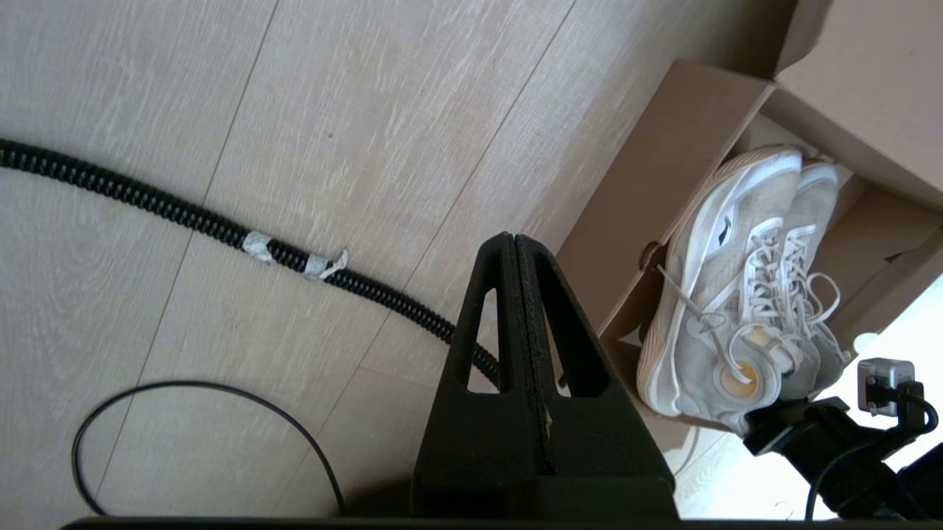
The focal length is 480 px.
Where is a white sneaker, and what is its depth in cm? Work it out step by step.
Pixel: (718, 350)
Edges: (705, 419), (774, 146)
Size in the image = sqrt((774 - 705)**2 + (419 - 146)**2) = 282 px
Real size ~ 27.0 cm
Distance = focal length * real size / size in the image = 480 * 27.0 / 282 = 46.0 cm
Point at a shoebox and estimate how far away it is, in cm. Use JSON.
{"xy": [849, 101], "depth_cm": 36.2}
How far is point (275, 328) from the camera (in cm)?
51.1
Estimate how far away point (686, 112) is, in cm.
40.6
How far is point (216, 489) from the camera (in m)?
0.619
